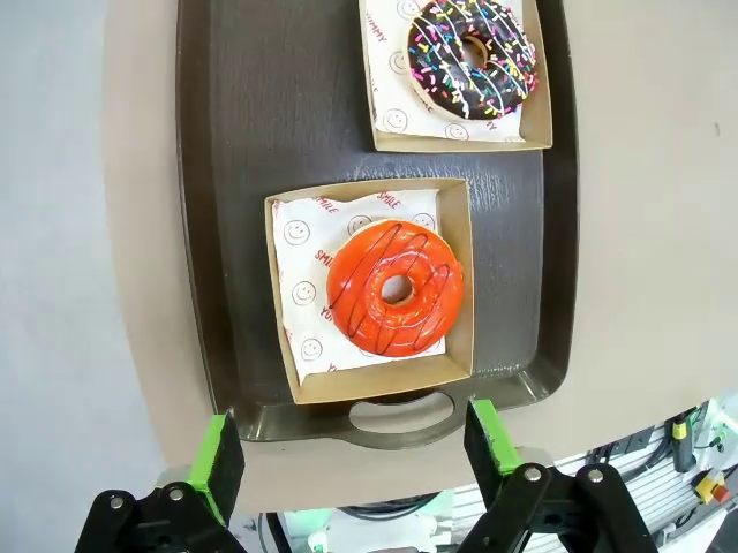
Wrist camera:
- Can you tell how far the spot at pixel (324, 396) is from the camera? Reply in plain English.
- The spot at pixel (324, 396) sits 29.2 centimeters from the camera.
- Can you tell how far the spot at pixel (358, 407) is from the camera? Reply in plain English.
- The spot at pixel (358, 407) sits 33.2 centimeters from the camera.
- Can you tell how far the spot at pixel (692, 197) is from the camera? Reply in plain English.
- The spot at pixel (692, 197) sits 35.0 centimeters from the camera.
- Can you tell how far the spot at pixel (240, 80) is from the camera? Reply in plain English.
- The spot at pixel (240, 80) sits 26.5 centimeters from the camera.
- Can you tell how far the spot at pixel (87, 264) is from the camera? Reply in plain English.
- The spot at pixel (87, 264) sits 29.4 centimeters from the camera.
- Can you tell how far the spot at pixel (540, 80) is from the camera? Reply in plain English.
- The spot at pixel (540, 80) sits 25.8 centimeters from the camera.
